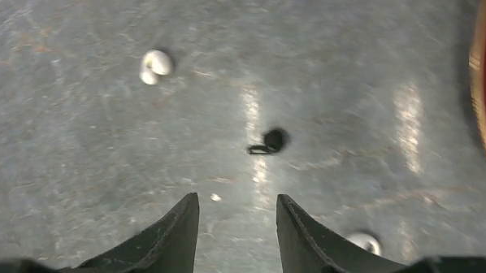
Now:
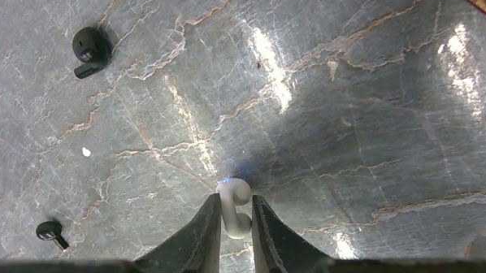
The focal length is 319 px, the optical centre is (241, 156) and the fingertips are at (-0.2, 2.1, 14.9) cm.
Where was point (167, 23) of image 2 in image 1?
[333, 146]
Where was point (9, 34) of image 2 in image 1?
[197, 107]
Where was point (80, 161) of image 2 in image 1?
[205, 202]
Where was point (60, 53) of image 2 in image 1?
[236, 132]
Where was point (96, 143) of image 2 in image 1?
[230, 194]
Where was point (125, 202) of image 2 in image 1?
[230, 240]
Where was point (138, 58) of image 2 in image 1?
[301, 157]
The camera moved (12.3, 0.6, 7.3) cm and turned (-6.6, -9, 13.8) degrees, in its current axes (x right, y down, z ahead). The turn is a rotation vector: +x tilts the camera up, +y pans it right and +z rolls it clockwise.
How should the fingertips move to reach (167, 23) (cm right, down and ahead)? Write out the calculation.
Match in image 1: (333, 146)
Lens distortion: small
Corrected for the turn = (333, 146) rotated by (6.6, 9, -13.8) degrees = (382, 78)
Parallax in x = 382 - 167 = 215 px
Pixels from centre = 382 - 241 = 141 px
Depth = (focal length * move right - pixels from centre * move ahead) / parallax = (319 * 12.3 - 141 * 7.3) / 215 = (3923.7 - 1029.3) / 215 = 2894.4 / 215 = 13.5 cm
Right of the camera = (x - centre x) * depth / focal length = (167 - 241) * 13.5 / 319 = -3.1 cm
Down from the camera = (y - centre y) * depth / focal length = (23 - 156) * 13.5 / 319 = -5.6 cm
Offset = (right, down, depth) - fingertips = (-3.1, -5.6, 13.5) - (-0.2, 2.1, 14.9) = (-2.9, -7.7, -1.4) cm
Would the fingertips close on that exact spot? no
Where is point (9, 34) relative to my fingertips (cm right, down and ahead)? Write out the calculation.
Match in image 1: (197, 107)
Lens distortion: small
Corrected for the turn = (197, 107) rotated by (6.6, 9, -13.8) degrees = (232, 76)
Parallax in x = 232 - 9 = 223 px
Pixels from centre = 232 - 241 = -9 px
Depth = (focal length * move right - pixels from centre * move ahead) / parallax = (319 * 12.3 - (-9) * 7.3) / 223 = (3923.7 - (-65.7)) / 223 = 3989.4 / 223 = 17.9 cm
Right of the camera ≈ -13.2 cm
Down from the camera ≈ -7.0 cm
Offset = (right, down, depth) - fingertips = (-13.2, -7.0, 17.9) - (-0.2, 2.1, 14.9) = (-13.0, -9.1, 3.0) cm
Would the fingertips close on that exact spot? no
